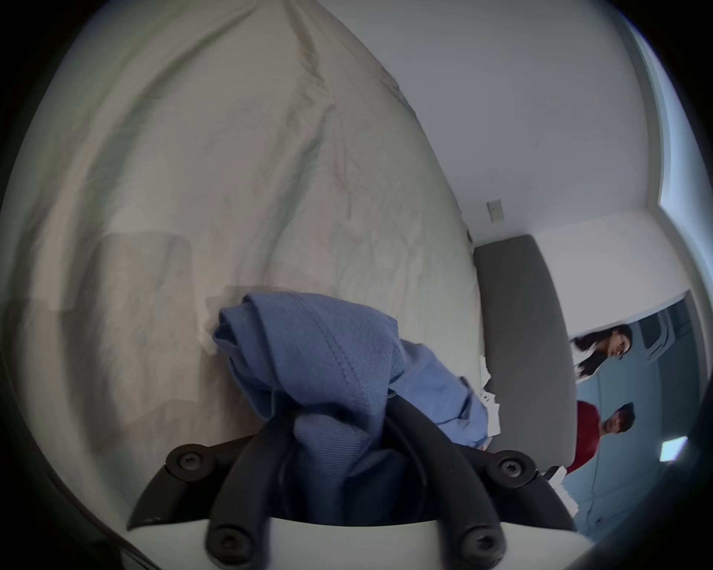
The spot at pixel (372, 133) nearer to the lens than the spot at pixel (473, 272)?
yes
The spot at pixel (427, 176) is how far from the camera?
~20.7 inches
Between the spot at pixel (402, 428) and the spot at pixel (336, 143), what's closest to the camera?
the spot at pixel (402, 428)
